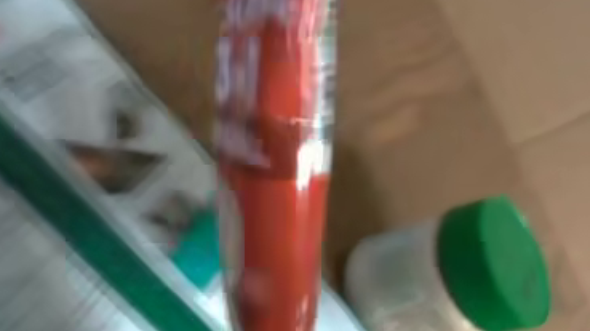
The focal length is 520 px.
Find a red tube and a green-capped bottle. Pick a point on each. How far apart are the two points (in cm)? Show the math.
Red tube: at (269, 175), depth: about 6.3 cm
Green-capped bottle: at (453, 274), depth: about 23.0 cm
Gap across the image: about 8.5 cm
Depth gap = 23.0 - 6.3 = 16.7 cm
Straight-line distance = sqrt(gap across the image^2 + depth gap^2) = sqrt(8.5^2 + 16.7^2) = 18.7 cm
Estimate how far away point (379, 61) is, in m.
0.406
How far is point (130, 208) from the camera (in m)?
0.195
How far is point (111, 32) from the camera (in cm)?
23.0
